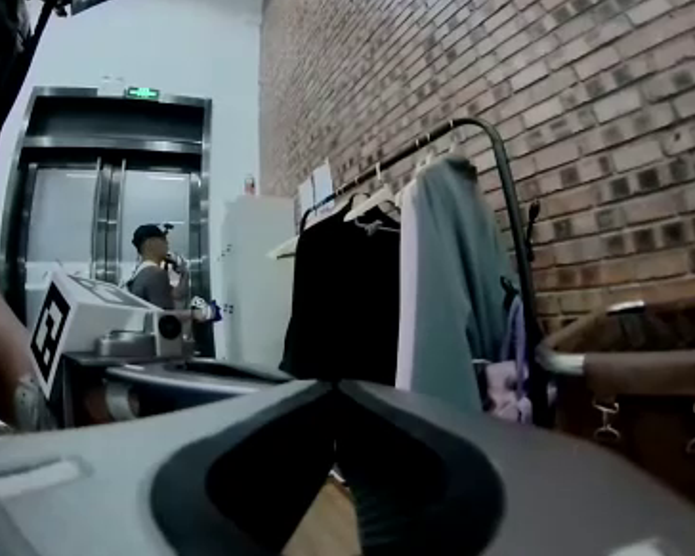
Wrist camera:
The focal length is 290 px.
Please tell me the depth of the spot at pixel (249, 94) as seen from the camera.
270.1 cm
What distance is the spot at pixel (115, 128) from the camera at?
217.1 cm
The spot at pixel (468, 6) — depth?
68.7 cm
how far apart the spot at pixel (468, 6) and the spot at pixel (249, 94)
275.4 cm
Is the spot at pixel (524, 304) less than 90 cm out from the lens?
yes
